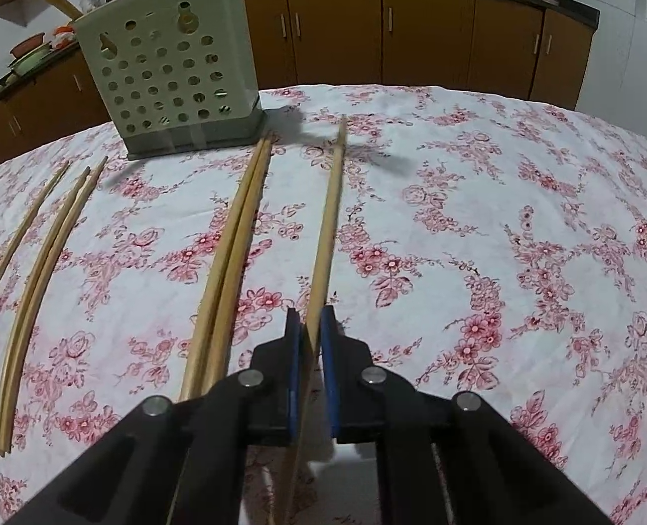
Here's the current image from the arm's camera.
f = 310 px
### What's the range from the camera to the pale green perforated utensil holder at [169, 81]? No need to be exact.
About 0.18m

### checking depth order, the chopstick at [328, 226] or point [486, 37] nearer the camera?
The chopstick at [328, 226]

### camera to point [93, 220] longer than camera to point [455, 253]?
Yes

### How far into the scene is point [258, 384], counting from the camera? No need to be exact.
About 0.08m

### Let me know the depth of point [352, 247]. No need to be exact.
About 0.16m

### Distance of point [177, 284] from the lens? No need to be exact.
About 0.15m

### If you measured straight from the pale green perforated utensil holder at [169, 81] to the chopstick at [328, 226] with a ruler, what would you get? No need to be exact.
About 0.16m

